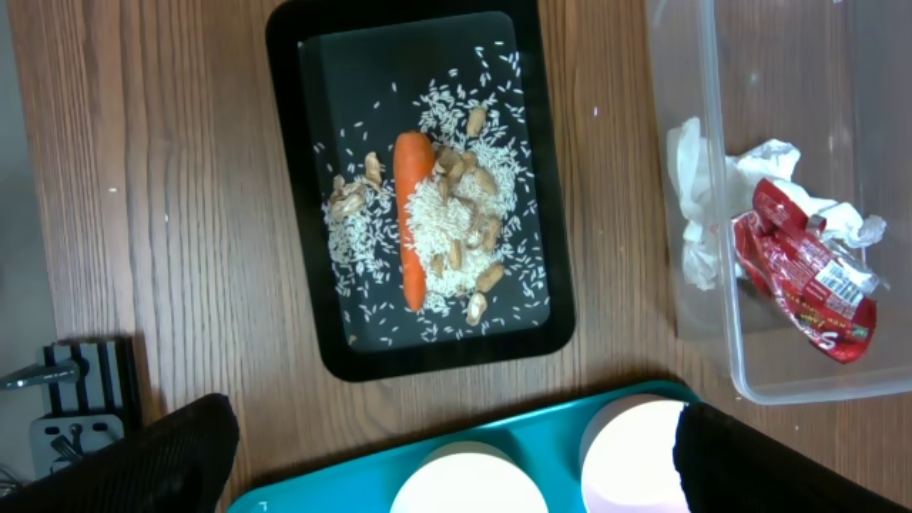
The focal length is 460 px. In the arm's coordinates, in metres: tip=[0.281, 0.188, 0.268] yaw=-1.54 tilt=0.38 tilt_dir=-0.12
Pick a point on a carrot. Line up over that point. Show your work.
Carrot: pixel (413, 157)
Spot straight below the gripper: (436, 273)
Offset right in the image ≈ -0.016 m
Offset up in the image ≈ 0.085 m
Image right, in the arm's axes = (cos(yaw), sin(yaw)) = (cos(-1.54), sin(-1.54)) = (0.031, -1.000)
Image up, in the arm's axes = (-sin(yaw), cos(yaw)) = (1.000, 0.031)
Move = offset right * image right + offset up * image up = -0.016 * (0.031, -1.000) + 0.085 * (1.000, 0.031) = (0.085, 0.019) m
Goal = tip + move = (0.281, 0.188) + (0.085, 0.019) = (0.366, 0.207) m
Distance to move = sqrt(0.085^2 + 0.019^2) = 0.087 m
Lined up to begin with (within 0.02 m)? 0.087 >= 0.02, so no
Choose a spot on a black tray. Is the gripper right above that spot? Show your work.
Black tray: pixel (337, 70)
Spot straight below the gripper: (436, 273)
Offset right in the image ≈ -0.075 m
Offset up in the image ≈ 0.152 m
Image right, in the arm's axes = (cos(yaw), sin(yaw)) = (cos(-1.54), sin(-1.54)) = (0.031, -1.000)
Image up, in the arm's axes = (-sin(yaw), cos(yaw)) = (1.000, 0.031)
Move = offset right * image right + offset up * image up = -0.075 * (0.031, -1.000) + 0.152 * (1.000, 0.031) = (0.150, 0.080) m
Goal = tip + move = (0.281, 0.188) + (0.150, 0.080) = (0.431, 0.268) m
Distance to move = sqrt(0.150^2 + 0.080^2) = 0.170 m
Lined up (within 0.02 m)? 0.170 >= 0.02, so no
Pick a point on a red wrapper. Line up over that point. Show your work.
Red wrapper: pixel (795, 271)
Spot straight below the gripper: (436, 273)
Offset right in the image ≈ 0.236 m
Offset up in the image ≈ 0.008 m
Image right, in the arm's axes = (cos(yaw), sin(yaw)) = (cos(-1.54), sin(-1.54)) = (0.031, -1.000)
Image up, in the arm's axes = (-sin(yaw), cos(yaw)) = (1.000, 0.031)
Move = offset right * image right + offset up * image up = 0.236 * (0.031, -1.000) + 0.008 * (1.000, 0.031) = (0.015, -0.236) m
Goal = tip + move = (0.281, 0.188) + (0.015, -0.236) = (0.296, -0.048) m
Distance to move = sqrt(0.015^2 + (-0.236)^2) = 0.236 m
Lined up to begin with (within 0.02 m)? 0.236 >= 0.02, so no
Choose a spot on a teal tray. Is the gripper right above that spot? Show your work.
Teal tray: pixel (539, 435)
Spot straight below the gripper: (436, 273)
Offset right in the image ≈ 0.085 m
Offset up in the image ≈ -0.136 m
Image right, in the arm's axes = (cos(yaw), sin(yaw)) = (cos(-1.54), sin(-1.54)) = (0.031, -1.000)
Image up, in the arm's axes = (-sin(yaw), cos(yaw)) = (1.000, 0.031)
Move = offset right * image right + offset up * image up = 0.085 * (0.031, -1.000) + (-0.136) * (1.000, 0.031) = (-0.133, -0.089) m
Goal = tip + move = (0.281, 0.188) + (-0.133, -0.089) = (0.148, 0.099) m
Distance to move = sqrt((-0.133)^2 + (-0.089)^2) = 0.160 m
Lined up (within 0.02 m)? 0.160 >= 0.02, so no
